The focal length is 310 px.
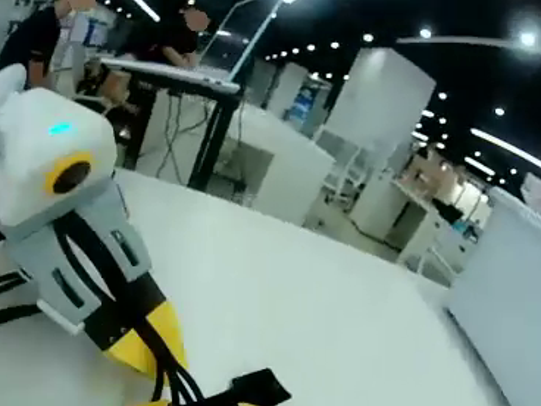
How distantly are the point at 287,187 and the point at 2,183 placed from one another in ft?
6.62

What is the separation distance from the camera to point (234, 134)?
190.1 centimetres

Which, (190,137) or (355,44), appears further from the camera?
(355,44)

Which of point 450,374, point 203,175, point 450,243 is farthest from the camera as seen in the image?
point 450,243

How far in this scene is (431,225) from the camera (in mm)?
2673

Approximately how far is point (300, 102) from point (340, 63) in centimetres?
117.2

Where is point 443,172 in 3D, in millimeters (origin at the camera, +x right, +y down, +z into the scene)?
(2387, -497, 3817)

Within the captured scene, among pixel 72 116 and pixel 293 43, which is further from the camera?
pixel 293 43

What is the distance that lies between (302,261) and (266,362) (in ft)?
0.74

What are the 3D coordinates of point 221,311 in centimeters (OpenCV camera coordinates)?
(-4.6, 10.3, 28.3)

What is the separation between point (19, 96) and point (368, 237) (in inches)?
155.60

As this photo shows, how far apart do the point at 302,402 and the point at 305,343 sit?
77 mm

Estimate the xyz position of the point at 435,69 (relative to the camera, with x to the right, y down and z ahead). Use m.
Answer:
(2.797, -2.270, 4.306)

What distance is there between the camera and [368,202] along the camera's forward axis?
3817 mm

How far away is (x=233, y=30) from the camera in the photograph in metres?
0.69

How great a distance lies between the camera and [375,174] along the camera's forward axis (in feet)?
12.52

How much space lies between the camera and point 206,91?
0.66m

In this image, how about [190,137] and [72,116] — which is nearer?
[72,116]

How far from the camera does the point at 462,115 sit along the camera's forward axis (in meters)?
4.61

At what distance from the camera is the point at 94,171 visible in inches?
5.59

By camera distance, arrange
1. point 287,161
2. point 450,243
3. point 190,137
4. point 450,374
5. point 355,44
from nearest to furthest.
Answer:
point 450,374, point 190,137, point 287,161, point 450,243, point 355,44

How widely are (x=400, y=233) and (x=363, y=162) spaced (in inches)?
42.16

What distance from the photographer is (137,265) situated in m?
0.18
